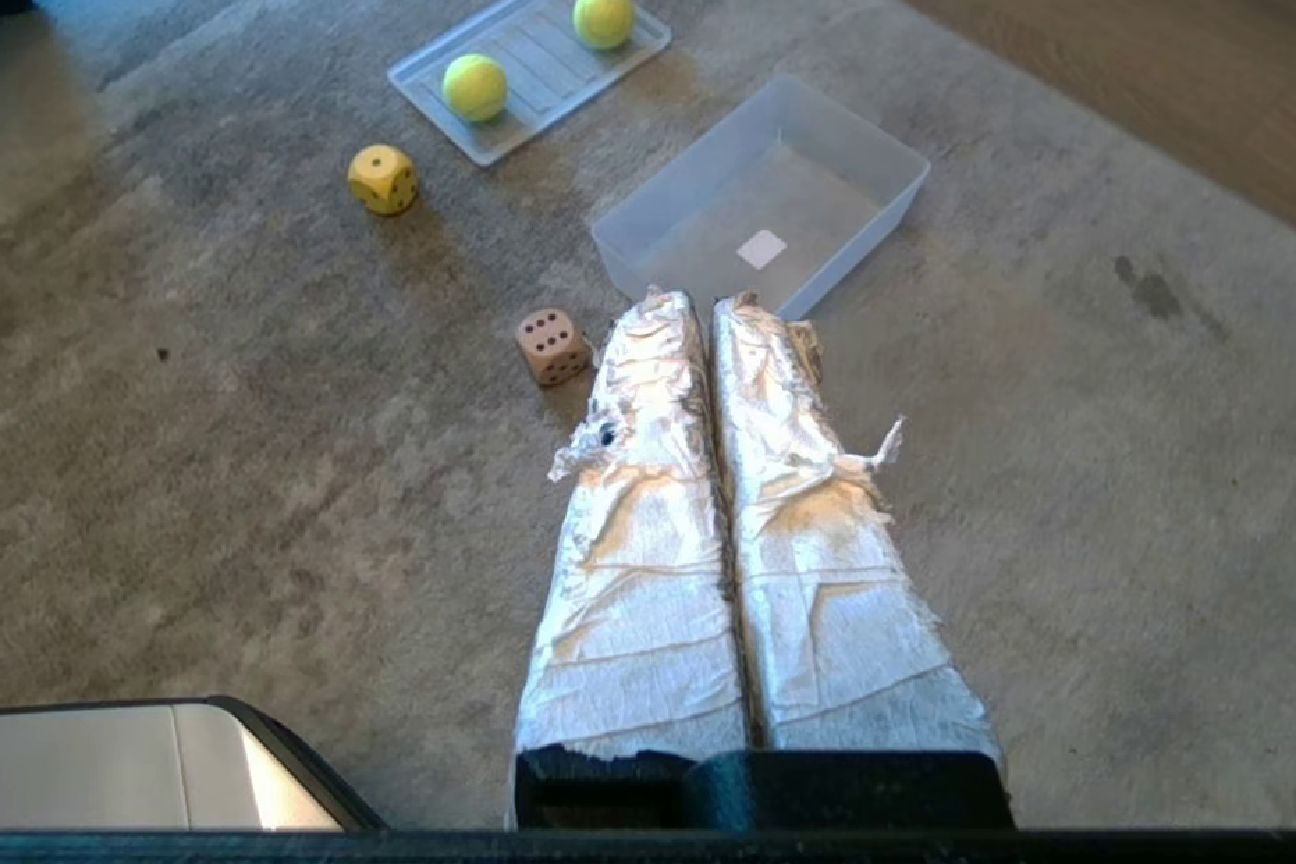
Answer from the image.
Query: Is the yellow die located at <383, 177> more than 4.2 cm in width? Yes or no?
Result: yes
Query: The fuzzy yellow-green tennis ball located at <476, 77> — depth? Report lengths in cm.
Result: 90.0
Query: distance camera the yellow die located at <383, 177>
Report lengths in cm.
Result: 85.9
